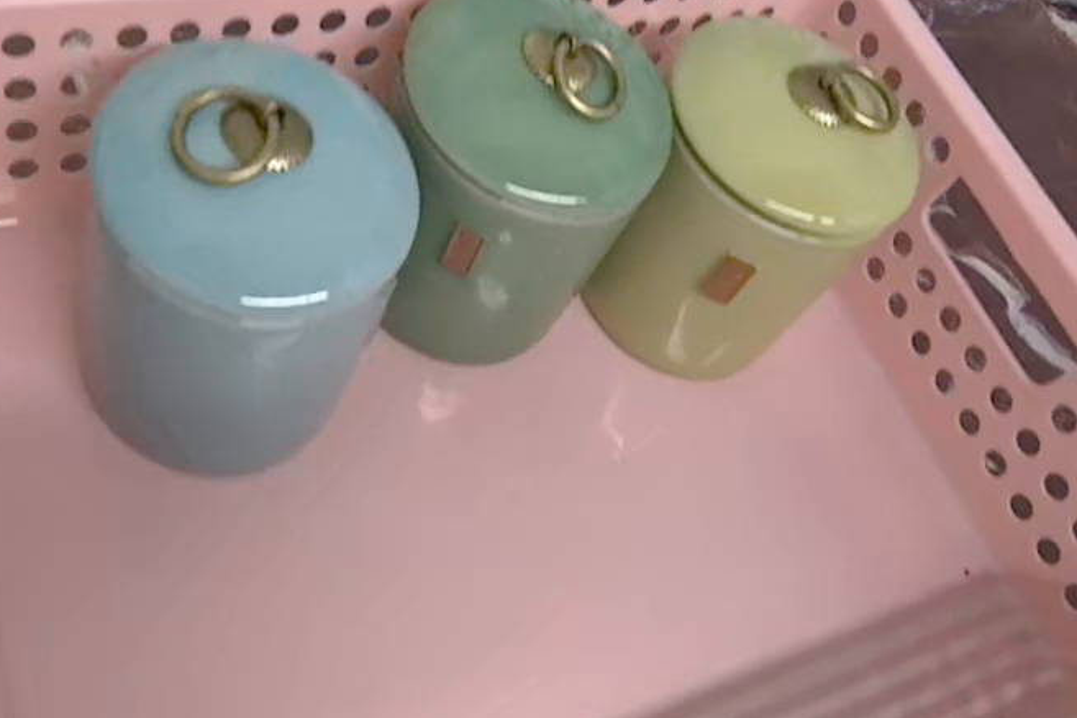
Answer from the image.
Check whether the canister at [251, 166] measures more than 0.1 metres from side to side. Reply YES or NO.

NO

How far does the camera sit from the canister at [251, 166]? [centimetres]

25.0

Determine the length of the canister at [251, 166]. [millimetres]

109

